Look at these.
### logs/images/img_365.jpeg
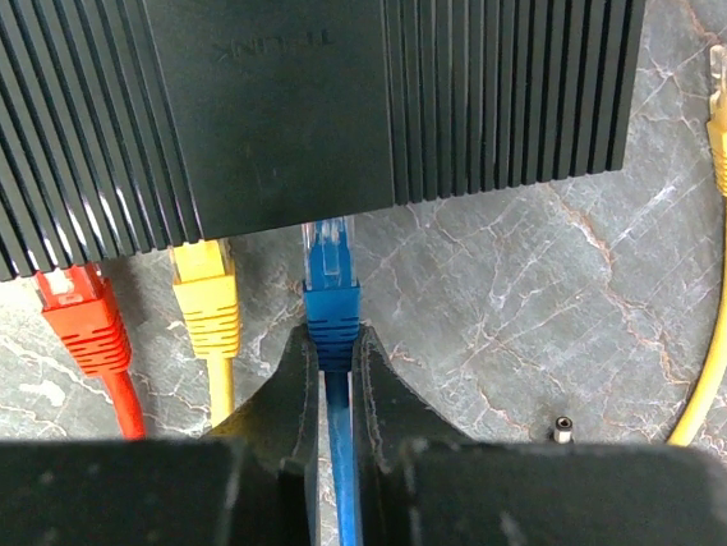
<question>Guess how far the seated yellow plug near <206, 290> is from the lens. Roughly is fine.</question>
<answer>~12 cm</answer>
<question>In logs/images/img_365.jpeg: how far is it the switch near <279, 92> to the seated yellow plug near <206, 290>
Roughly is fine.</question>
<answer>~5 cm</answer>
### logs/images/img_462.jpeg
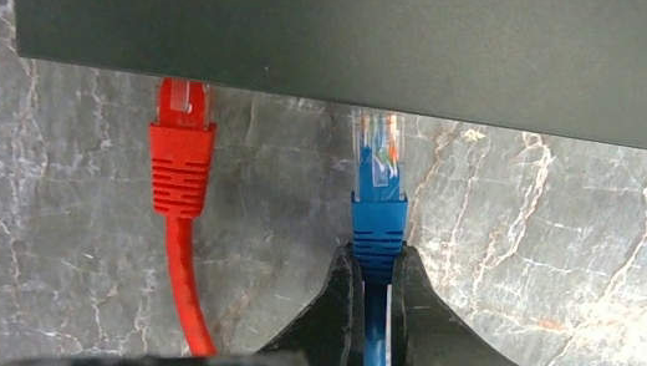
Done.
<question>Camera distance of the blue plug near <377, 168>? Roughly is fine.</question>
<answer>~12 cm</answer>
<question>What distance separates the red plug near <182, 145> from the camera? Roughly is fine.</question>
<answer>~12 cm</answer>
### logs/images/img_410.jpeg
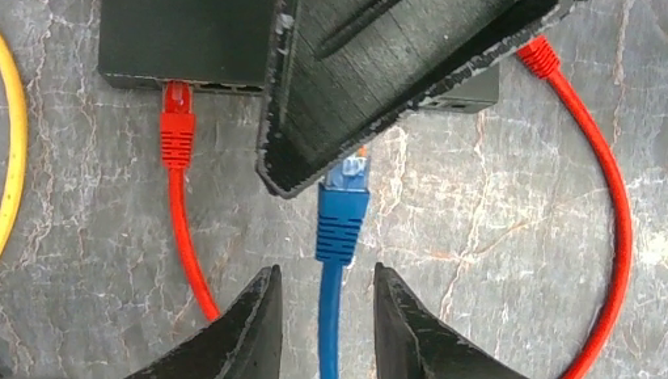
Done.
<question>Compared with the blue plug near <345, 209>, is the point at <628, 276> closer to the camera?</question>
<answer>no</answer>
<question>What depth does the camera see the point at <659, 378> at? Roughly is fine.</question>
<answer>~27 cm</answer>
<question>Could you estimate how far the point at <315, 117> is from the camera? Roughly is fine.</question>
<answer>~14 cm</answer>
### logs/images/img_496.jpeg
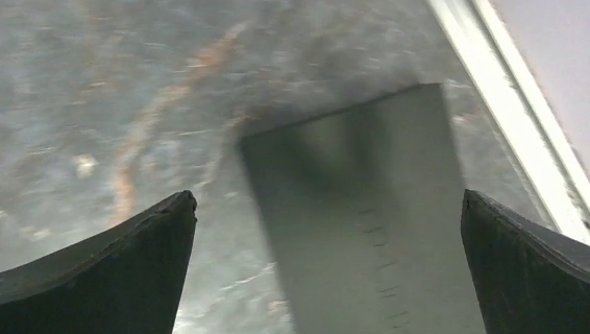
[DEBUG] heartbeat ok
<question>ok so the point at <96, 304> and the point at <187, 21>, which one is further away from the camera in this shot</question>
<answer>the point at <187, 21></answer>
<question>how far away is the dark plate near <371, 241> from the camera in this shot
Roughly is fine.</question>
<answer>~21 cm</answer>
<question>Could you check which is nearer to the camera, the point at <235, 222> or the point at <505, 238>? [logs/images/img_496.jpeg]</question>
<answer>the point at <505, 238></answer>
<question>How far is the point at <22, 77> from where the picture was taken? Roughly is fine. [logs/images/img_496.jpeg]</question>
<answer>~21 cm</answer>
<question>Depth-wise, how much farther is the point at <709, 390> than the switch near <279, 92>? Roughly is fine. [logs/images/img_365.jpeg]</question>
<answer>~10 cm</answer>
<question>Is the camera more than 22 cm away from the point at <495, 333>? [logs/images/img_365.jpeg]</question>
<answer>no</answer>
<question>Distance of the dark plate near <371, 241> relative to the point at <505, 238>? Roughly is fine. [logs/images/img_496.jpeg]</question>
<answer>~11 cm</answer>
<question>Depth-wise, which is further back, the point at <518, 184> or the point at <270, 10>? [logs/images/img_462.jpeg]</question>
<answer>the point at <518, 184></answer>
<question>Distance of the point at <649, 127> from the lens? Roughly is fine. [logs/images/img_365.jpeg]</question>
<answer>~15 cm</answer>
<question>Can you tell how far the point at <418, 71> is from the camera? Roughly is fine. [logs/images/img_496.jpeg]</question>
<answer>~23 cm</answer>
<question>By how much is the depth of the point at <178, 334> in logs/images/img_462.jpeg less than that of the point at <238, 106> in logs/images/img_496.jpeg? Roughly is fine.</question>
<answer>7 cm</answer>
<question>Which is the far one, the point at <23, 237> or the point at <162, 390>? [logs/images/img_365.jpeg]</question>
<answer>the point at <162, 390></answer>
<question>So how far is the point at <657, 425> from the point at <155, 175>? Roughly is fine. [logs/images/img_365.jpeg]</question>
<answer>~20 cm</answer>
